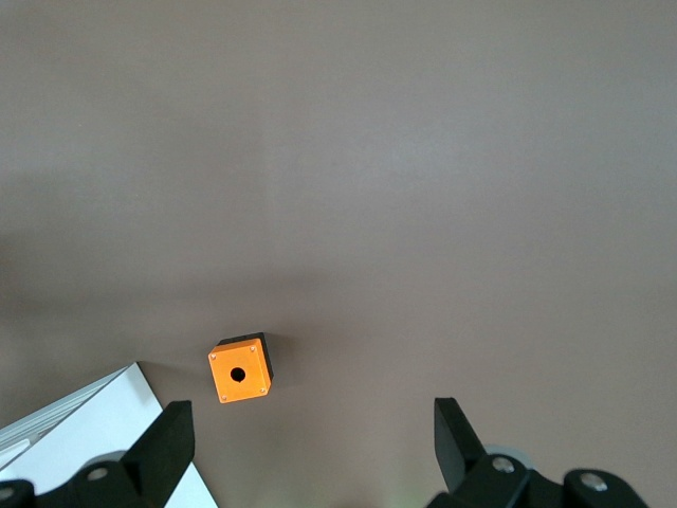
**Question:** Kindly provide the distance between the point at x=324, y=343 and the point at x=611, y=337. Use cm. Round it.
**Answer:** 46 cm or so.

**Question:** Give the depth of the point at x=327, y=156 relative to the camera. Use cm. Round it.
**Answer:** Maybe 61 cm.

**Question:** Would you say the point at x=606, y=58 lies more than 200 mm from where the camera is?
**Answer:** Yes.

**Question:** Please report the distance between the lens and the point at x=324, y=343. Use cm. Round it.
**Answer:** 65 cm.

